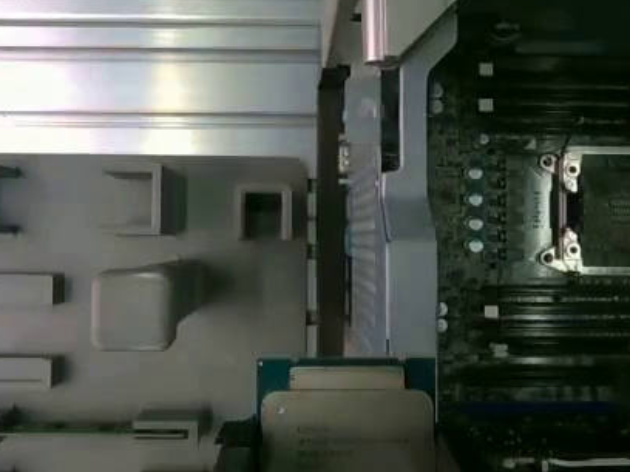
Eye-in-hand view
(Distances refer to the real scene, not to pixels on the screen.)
<question>The spot at 584,329 from the spot at 443,287, distance?</question>
<answer>86 mm</answer>
<question>How far off is the spot at 320,131 from whoever took this picture?</question>
<answer>354 mm</answer>
<question>From where the camera is, is the spot at 609,420 the more distant one compared to the spot at 280,468? (yes/no)</question>
<answer>yes</answer>
<question>Looking at this photo, what's the depth of the spot at 443,287?</question>
<answer>355 mm</answer>
<question>Work out how far the spot at 584,329 is from the camera's viewpoint.</question>
<answer>357 mm</answer>
<question>Compute the norm of the vector from the spot at 216,199 to the spot at 320,131.</question>
<answer>73 mm</answer>
<question>Guess how far the spot at 216,199 is from the lens.</question>
<answer>360 mm</answer>
<question>I'd like the distance from the camera to the spot at 11,284.</question>
<answer>344 mm</answer>
